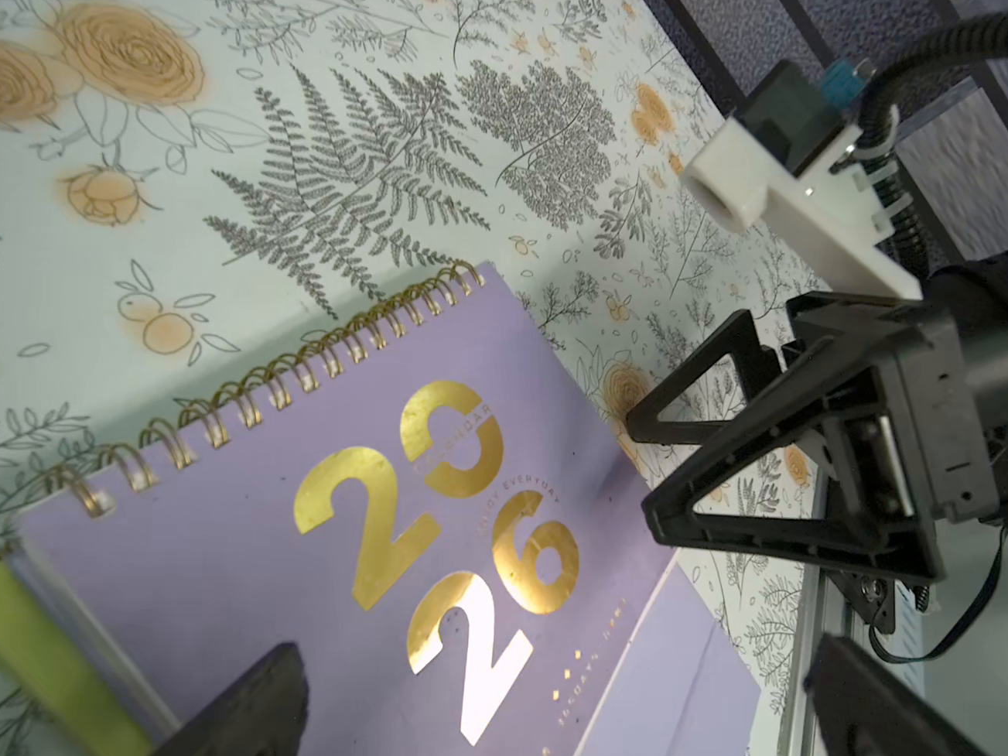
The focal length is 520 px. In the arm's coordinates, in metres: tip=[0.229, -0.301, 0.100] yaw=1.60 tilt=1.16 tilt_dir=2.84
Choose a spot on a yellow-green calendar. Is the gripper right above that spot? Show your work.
Yellow-green calendar: at (46, 666)
Where the gripper would land: (413, 683)
Error right in the image ≈ -0.075 m
Error up in the image ≈ 0.000 m
Image right, in the arm's axes = (cos(yaw), sin(yaw)) = (cos(1.60), sin(1.60)) = (-0.029, 1.000)
Image up, in the arm's axes = (-sin(yaw), cos(yaw)) = (-1.000, -0.029)
Move = error right · image right + error up · image up = -0.075 · (-0.029, 1.000) + 0.000 · (-1.000, -0.029) = (0.002, -0.075) m
Target = tip + move = (0.229, -0.301) + (0.002, -0.075) = (0.231, -0.376) m
Distance to move = √(0.002² + (-0.075)²) = 0.075 m
Lined up (within 0.02 m)? 0.075 ≥ 0.02, so no
